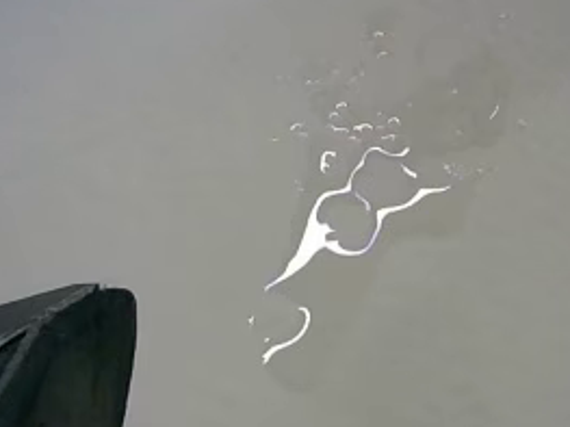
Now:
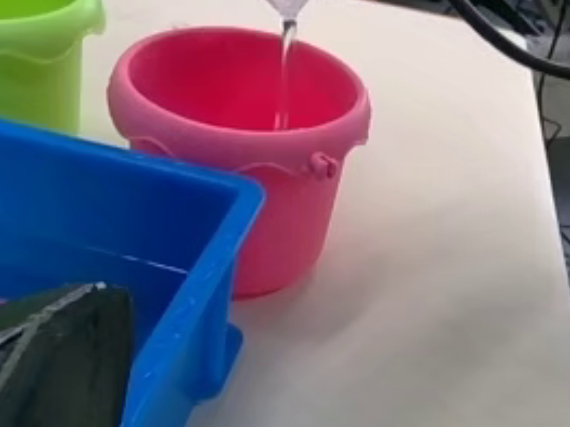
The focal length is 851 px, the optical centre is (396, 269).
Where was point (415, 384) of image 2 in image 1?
out of view
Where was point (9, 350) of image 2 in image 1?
on the gripper
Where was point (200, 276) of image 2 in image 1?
out of view
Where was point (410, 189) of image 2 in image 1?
out of view
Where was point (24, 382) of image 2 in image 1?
on the gripper
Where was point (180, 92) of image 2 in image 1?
out of view
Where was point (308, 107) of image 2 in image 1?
out of view
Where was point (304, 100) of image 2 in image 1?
out of view
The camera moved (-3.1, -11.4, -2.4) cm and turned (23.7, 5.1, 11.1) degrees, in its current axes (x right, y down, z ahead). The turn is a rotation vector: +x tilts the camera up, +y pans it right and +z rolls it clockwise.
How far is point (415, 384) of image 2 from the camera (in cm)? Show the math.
In image 1: out of view, so can't triangulate
Depth ~ 33.8 cm
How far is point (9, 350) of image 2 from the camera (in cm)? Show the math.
In image 1: it moves with the camera, so can't triangulate
Depth ~ 6.9 cm
